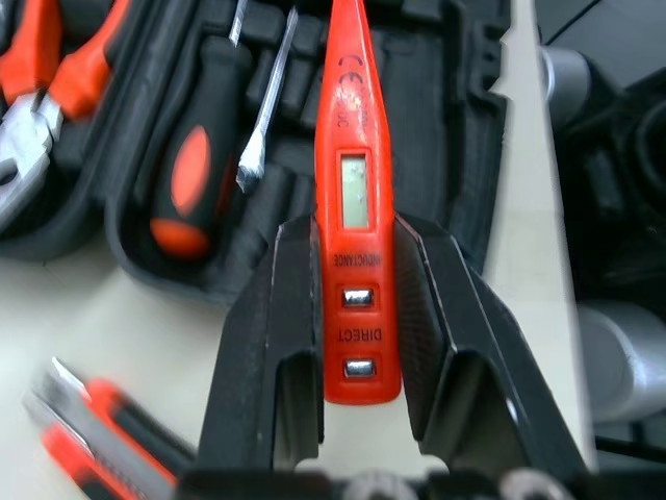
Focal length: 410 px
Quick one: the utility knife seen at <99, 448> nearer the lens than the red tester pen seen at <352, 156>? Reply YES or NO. NO
